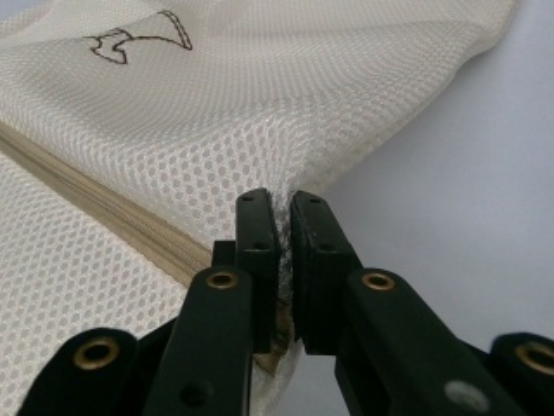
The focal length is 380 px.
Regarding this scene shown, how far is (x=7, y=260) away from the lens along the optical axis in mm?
155

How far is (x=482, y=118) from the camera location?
214mm

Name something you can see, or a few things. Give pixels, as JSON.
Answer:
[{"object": "mesh bag", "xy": [225, 104]}]

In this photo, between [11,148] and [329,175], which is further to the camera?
[11,148]

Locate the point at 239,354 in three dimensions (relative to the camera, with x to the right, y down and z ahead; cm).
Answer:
(-0.5, 2.1, 5.4)

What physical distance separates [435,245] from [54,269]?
170 mm

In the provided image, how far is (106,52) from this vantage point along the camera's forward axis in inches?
9.68

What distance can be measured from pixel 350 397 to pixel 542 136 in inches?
7.62

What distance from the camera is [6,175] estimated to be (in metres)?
0.181

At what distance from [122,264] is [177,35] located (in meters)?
0.206

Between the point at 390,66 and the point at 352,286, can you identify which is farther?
the point at 390,66

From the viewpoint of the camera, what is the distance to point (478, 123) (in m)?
0.213

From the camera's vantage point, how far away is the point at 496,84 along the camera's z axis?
0.737ft

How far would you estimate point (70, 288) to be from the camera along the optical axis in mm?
141

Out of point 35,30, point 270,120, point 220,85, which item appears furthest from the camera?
point 35,30

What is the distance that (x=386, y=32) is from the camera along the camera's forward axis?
233mm

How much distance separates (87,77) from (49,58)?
0.096 feet

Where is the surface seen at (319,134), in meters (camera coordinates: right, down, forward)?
(0.014, -0.025, 0.131)
